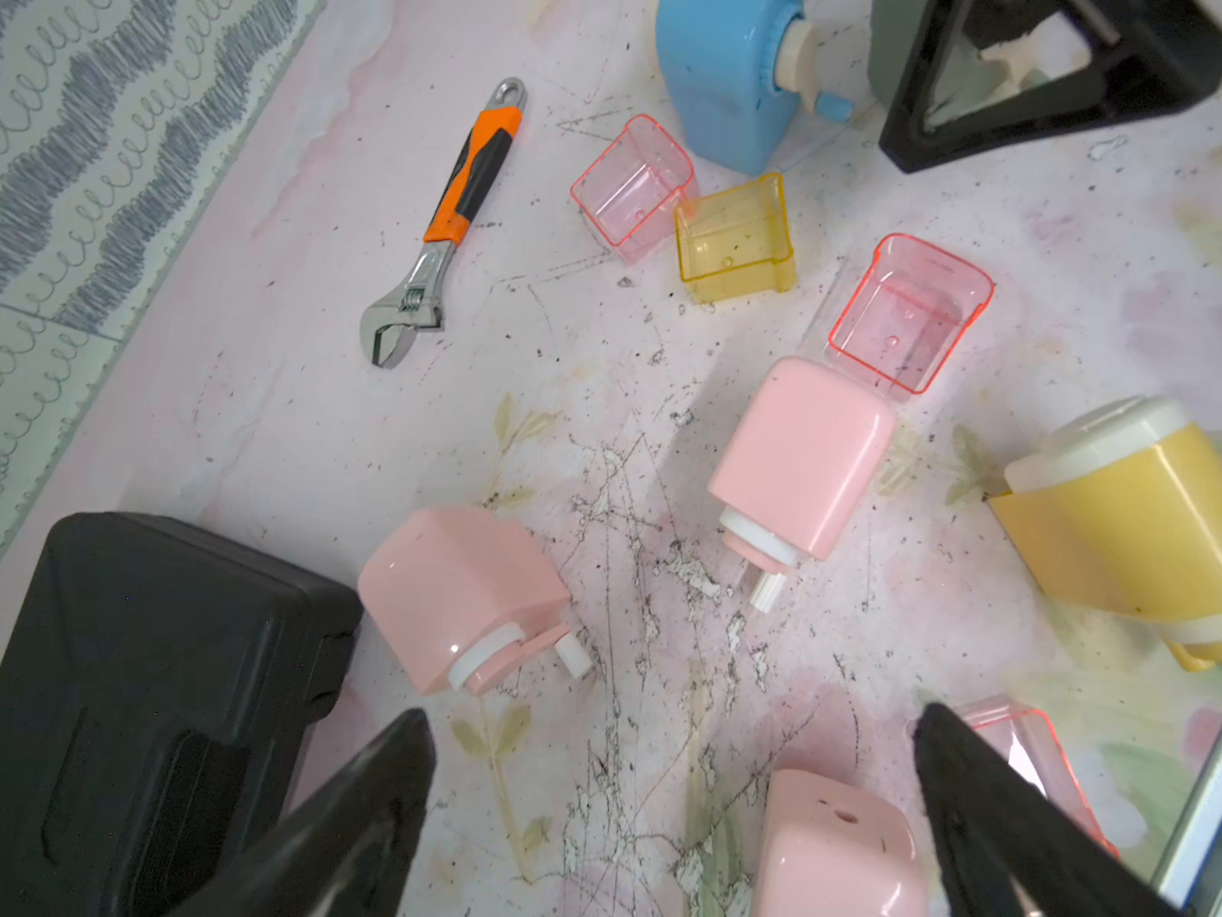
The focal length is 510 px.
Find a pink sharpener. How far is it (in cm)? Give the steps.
Pixel: (463, 594)
Endpoints: (413, 513), (512, 671)
Size in pixels = sqrt((512 - 413)^2 + (671 - 513)^2) = 186 px
Physical size: about 7.9 cm
Distance = focal length * physical size / size in pixels = 510 * 7.9 / 186 = 21.7 cm
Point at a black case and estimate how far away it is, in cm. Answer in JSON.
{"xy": [173, 666], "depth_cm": 26.3}
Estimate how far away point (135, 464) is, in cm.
38.6
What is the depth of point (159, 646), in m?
0.267
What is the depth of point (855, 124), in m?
0.297
